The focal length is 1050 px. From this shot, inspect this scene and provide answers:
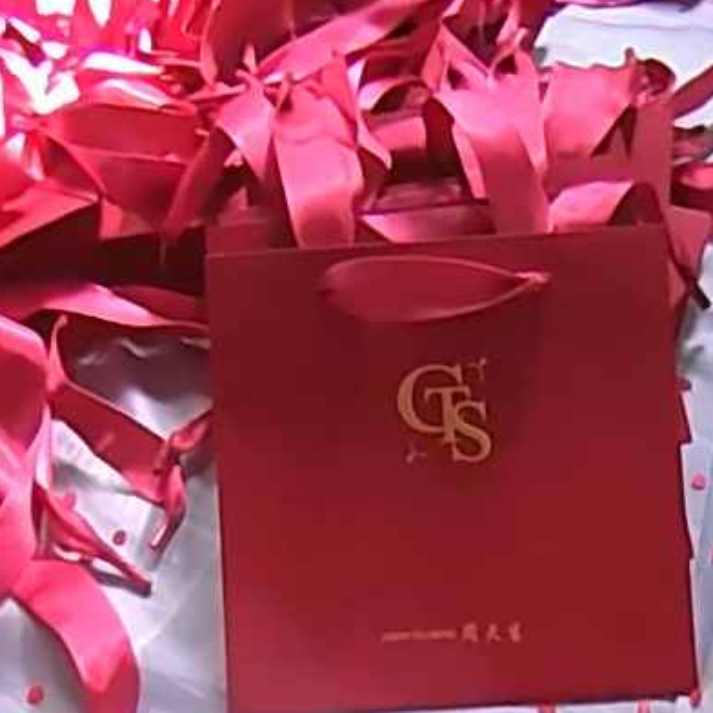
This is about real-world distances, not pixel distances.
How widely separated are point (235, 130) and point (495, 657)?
0.669ft

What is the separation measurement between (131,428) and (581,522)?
0.17 m

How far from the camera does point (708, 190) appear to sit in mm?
434

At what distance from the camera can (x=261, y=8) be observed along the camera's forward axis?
0.47 meters

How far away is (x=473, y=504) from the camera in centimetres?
31.3

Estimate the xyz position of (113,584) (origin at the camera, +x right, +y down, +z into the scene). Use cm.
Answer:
(-8.0, 7.5, 34.8)

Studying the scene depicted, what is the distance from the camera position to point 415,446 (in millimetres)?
315

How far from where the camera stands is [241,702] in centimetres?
31.2

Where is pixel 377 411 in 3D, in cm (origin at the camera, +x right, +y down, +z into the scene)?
(0.6, 1.7, 31.6)

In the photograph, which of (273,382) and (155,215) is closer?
(273,382)

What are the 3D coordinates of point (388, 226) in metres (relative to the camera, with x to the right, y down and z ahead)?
(0.010, -0.041, 0.334)

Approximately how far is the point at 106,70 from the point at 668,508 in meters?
0.30

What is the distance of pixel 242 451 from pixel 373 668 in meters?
0.08

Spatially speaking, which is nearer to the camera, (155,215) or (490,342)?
(490,342)

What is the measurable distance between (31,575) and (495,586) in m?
0.15

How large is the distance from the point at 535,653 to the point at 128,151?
0.25m

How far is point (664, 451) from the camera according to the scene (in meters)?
0.31

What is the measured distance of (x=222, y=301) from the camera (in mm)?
318

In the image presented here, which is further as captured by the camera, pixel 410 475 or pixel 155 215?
pixel 155 215

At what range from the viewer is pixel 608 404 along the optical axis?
313mm

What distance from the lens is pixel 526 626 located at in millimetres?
308
